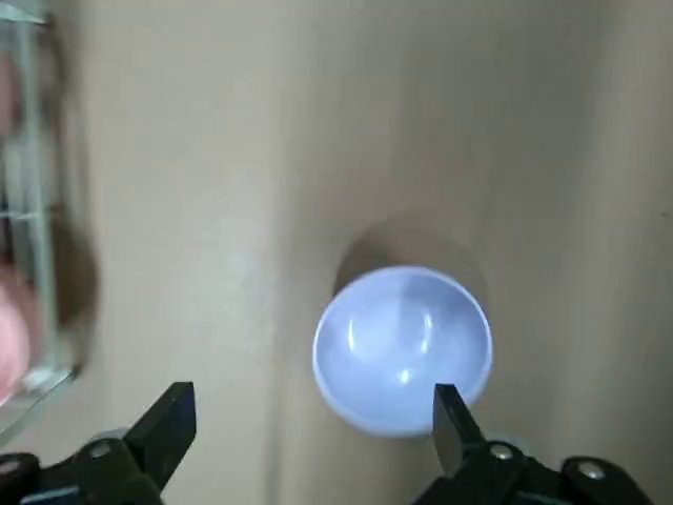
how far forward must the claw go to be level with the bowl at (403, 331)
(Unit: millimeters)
Close to 195 mm.
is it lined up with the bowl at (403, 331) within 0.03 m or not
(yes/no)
No.
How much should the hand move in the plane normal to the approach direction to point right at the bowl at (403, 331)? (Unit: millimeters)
You'd move 61 mm right and 38 mm down.
